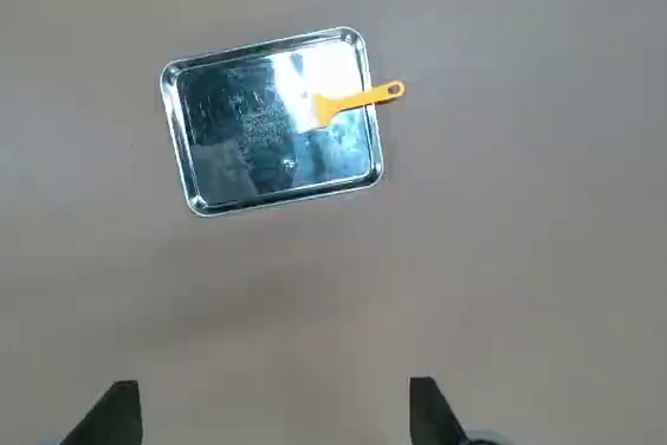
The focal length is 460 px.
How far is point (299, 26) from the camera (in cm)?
58.7
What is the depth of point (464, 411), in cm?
67.5
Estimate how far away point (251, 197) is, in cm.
62.7
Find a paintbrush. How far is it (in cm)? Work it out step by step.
Location: (356, 102)
Edges: (315, 110), (399, 96)
Span in pixels = sqrt((399 - 315)^2 + (110 - 96)^2) = 85 px
Actual span: about 10.8 cm
Depth = focal length * actual span / span in pixels = 460 * 10.8 / 85 = 58.4 cm
